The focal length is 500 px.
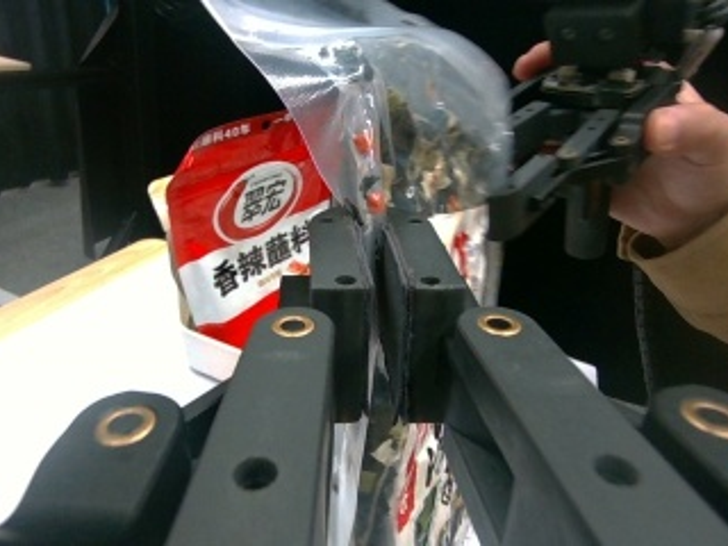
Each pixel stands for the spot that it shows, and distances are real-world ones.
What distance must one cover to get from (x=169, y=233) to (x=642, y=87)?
295 millimetres

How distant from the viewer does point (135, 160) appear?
1360 millimetres

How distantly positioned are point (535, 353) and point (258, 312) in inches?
14.32

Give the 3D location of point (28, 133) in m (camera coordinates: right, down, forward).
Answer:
(-1.540, -0.643, 2.162)

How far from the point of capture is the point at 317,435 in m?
0.057

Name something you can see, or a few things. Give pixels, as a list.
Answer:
- bag [399, 103]

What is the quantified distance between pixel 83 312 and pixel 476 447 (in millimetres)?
497

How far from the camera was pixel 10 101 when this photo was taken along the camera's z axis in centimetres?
204.5

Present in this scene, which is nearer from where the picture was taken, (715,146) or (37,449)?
(715,146)

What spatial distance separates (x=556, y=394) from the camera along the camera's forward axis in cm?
6.4

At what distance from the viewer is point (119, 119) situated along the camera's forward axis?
1326 millimetres

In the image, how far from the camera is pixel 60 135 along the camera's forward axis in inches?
90.54

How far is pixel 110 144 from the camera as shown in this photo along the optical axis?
133.5 cm

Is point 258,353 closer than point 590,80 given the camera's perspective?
Yes

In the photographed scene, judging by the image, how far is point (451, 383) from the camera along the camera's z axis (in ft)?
0.289

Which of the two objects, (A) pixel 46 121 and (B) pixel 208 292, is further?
(A) pixel 46 121

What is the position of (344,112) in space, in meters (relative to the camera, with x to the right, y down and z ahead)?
(-0.005, -0.044, 0.135)

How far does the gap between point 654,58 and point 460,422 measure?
0.826 ft
